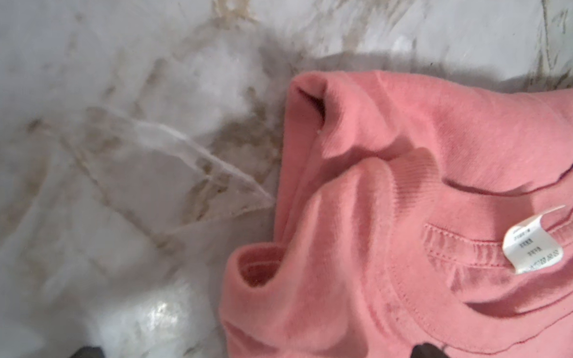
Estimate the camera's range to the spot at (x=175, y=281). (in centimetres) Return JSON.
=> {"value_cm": 10.2}
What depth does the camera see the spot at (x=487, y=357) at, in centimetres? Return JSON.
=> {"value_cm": 17.7}
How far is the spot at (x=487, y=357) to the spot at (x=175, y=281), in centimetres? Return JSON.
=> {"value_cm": 16.8}
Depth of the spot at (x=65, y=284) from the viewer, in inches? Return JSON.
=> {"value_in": 3.4}
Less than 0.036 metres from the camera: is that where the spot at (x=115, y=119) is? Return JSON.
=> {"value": false}
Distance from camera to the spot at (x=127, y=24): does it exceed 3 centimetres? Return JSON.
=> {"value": true}
